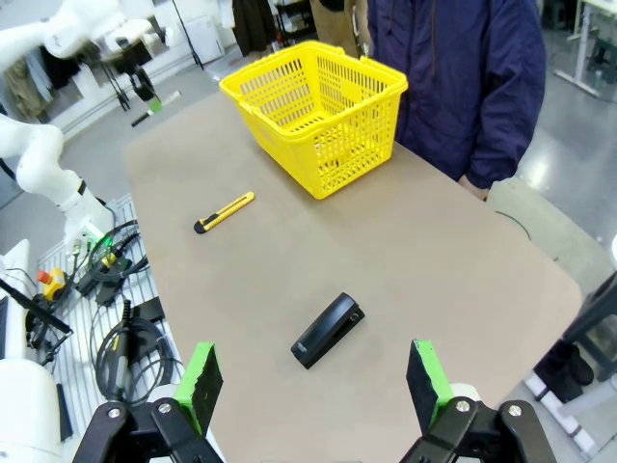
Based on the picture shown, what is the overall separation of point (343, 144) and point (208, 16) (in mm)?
3809

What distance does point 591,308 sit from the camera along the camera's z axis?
3.296ft

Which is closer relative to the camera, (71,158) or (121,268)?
(121,268)

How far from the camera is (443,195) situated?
0.625 m

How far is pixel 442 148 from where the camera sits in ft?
2.559

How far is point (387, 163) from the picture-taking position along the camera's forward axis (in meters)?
0.709

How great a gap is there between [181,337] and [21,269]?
2.778 ft

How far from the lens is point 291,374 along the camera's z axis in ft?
1.587

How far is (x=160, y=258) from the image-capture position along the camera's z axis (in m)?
0.685

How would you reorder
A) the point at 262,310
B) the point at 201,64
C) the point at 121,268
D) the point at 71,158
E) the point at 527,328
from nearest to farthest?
the point at 527,328
the point at 262,310
the point at 121,268
the point at 71,158
the point at 201,64

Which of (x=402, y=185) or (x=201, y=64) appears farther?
(x=201, y=64)

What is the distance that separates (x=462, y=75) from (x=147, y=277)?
0.896 m

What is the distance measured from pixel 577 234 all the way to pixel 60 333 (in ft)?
7.353

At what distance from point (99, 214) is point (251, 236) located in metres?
0.631

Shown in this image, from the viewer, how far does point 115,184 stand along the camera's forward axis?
2557mm

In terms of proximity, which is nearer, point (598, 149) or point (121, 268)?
point (121, 268)

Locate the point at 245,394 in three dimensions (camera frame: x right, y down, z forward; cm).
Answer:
(-9.4, 23.0, 47.9)

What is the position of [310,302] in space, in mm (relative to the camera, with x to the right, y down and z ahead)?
(3, 101, 551)

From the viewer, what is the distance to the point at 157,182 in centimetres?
85.9

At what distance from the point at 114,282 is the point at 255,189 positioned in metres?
0.485

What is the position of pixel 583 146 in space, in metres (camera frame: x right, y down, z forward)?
(1.885, -0.636, 1.805)

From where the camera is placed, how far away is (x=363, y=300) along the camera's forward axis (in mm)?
533

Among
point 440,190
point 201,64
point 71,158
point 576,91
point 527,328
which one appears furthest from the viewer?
point 201,64
